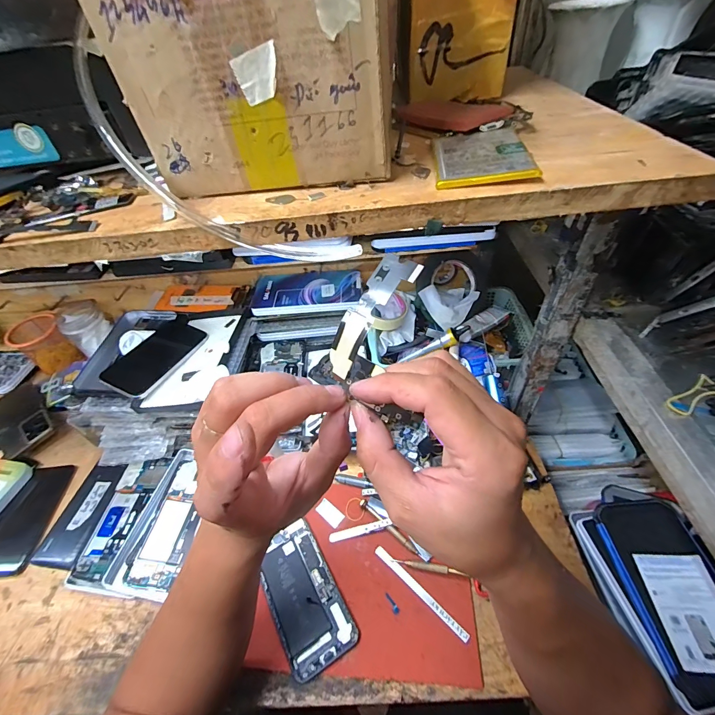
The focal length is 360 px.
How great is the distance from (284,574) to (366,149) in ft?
1.487

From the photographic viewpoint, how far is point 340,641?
0.381m

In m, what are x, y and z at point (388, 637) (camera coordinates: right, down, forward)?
(0.034, 0.301, 0.382)

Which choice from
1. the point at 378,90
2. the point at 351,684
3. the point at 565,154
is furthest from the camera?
the point at 351,684

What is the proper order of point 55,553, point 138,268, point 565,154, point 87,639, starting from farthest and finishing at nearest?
point 138,268 > point 55,553 > point 87,639 > point 565,154

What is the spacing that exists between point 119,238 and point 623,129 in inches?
15.33

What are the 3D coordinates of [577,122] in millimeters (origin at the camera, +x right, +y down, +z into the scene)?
(187, -200, 300)

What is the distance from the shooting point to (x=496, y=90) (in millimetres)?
371

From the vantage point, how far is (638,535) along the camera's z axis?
0.410 metres

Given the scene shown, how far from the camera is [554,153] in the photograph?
26.1 centimetres

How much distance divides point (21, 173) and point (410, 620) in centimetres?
57.3

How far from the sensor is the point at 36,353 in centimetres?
68.8

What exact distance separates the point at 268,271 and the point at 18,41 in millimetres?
418

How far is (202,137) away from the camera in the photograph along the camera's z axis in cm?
23.7

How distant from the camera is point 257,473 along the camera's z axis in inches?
7.39

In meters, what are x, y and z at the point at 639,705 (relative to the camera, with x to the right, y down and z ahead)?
(0.196, 0.242, 0.246)

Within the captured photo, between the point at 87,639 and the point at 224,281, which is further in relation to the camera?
the point at 224,281

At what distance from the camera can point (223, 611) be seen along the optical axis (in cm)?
26.7

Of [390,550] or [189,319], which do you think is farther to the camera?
[189,319]

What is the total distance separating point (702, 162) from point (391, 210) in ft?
0.662

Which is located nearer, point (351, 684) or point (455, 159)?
point (455, 159)

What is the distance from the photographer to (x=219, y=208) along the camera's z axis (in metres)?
0.256

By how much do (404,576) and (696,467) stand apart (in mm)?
307
